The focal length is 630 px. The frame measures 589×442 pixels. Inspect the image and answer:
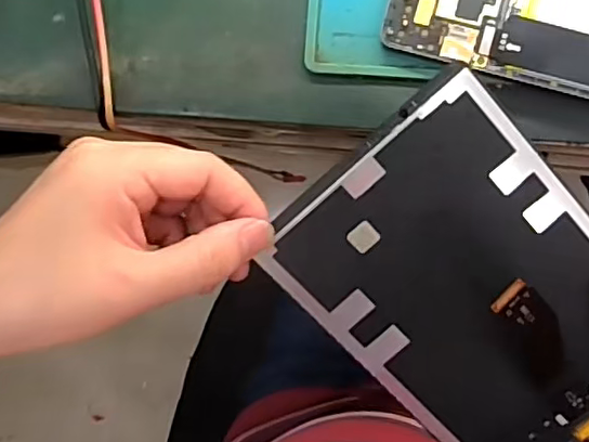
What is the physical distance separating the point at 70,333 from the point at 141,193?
0.058 m

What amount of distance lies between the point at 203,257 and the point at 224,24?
0.481ft

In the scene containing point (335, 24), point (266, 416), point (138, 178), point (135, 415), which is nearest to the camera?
point (138, 178)

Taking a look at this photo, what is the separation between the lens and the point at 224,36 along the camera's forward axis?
0.341m

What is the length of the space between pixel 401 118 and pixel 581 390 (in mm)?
159

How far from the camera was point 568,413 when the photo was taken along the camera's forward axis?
293mm

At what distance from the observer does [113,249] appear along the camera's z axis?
24.8cm

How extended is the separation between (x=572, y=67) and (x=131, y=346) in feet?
3.311

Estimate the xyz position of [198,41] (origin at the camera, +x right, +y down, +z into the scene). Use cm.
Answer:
(-5.0, -9.7, 34.3)

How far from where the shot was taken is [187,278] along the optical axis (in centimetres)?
25.4

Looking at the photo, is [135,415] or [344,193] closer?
[344,193]

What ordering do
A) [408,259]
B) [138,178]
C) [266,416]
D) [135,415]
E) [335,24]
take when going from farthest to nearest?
[135,415] → [266,416] → [335,24] → [408,259] → [138,178]

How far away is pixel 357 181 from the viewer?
0.269 m

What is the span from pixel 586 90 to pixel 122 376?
3.390 ft

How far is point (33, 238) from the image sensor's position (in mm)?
248

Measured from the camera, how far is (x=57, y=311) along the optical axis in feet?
0.811

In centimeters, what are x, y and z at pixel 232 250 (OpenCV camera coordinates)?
(-2.4, 1.2, 26.2)

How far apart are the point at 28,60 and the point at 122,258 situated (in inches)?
6.79

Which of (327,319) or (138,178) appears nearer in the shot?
(138,178)

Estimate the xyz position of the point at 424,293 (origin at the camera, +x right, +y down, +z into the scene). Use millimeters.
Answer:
(60, 33, 282)

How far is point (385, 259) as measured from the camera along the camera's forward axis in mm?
279

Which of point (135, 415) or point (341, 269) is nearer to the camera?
point (341, 269)

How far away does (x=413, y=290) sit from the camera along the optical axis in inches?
11.09
